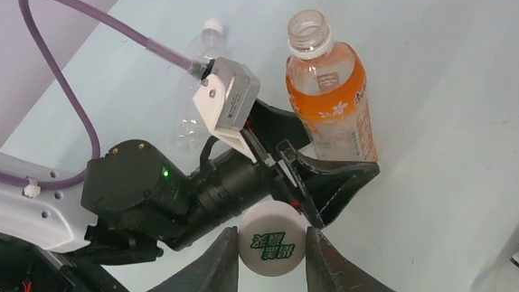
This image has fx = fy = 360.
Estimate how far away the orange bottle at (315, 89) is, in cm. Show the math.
Actual size ≈ 6.2 cm
Edge pixels: (287, 93), (366, 82)
Apparent size = √((366 − 287)² + (93 − 82)²) = 80 px
Depth = focal length × actual size / apparent size = 360 × 6.2 / 80 = 27.9 cm
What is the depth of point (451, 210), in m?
0.372
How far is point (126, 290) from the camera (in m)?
0.461
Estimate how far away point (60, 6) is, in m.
0.689
